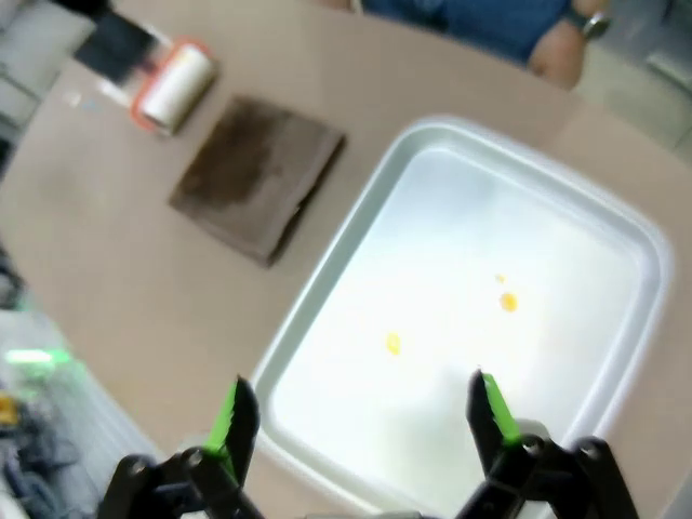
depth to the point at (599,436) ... 273 millimeters
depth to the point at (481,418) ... 113 millimeters
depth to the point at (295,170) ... 401 millimeters
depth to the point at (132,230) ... 461 millimeters
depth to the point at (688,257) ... 295 millimeters
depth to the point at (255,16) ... 489 millimeters
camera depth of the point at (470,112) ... 383 millimeters
